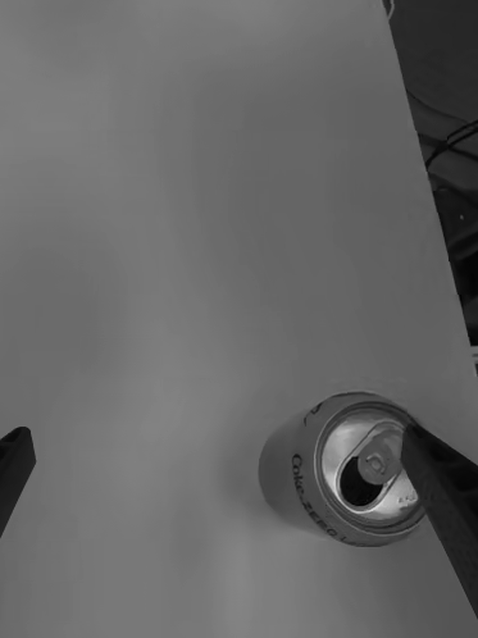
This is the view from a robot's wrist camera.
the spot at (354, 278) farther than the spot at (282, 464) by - 5.2 inches
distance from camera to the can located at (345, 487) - 8.4 inches
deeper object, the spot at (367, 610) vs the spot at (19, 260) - The spot at (19, 260)
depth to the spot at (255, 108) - 16.8 inches
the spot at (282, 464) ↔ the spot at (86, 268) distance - 8.1 inches
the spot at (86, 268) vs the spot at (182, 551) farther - The spot at (86, 268)
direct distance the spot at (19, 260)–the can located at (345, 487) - 10.8 inches
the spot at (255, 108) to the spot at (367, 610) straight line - 14.9 inches
